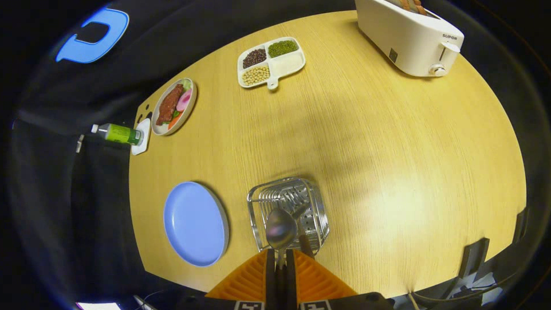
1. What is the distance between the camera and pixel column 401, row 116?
24.7 centimetres
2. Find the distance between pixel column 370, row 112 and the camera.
27.1 centimetres
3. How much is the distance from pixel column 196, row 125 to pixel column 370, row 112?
38.2 centimetres
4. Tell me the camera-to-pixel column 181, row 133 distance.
45.6 centimetres
